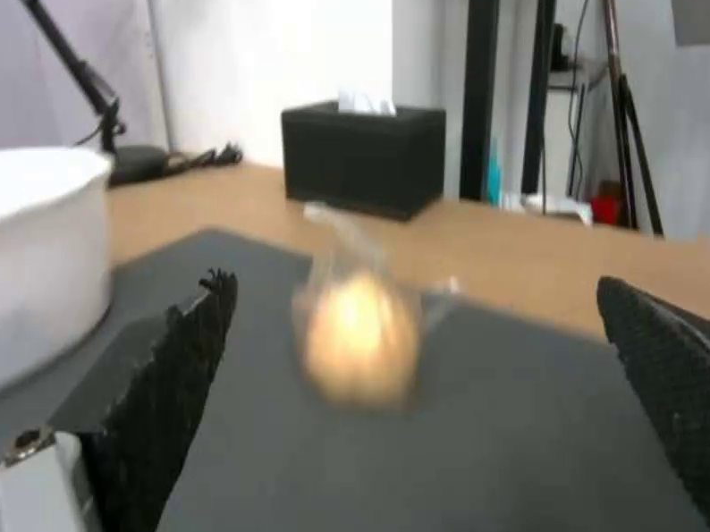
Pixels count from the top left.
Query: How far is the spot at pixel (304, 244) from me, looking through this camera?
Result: 513 millimetres
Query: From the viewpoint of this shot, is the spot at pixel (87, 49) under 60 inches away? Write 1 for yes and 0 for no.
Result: 1
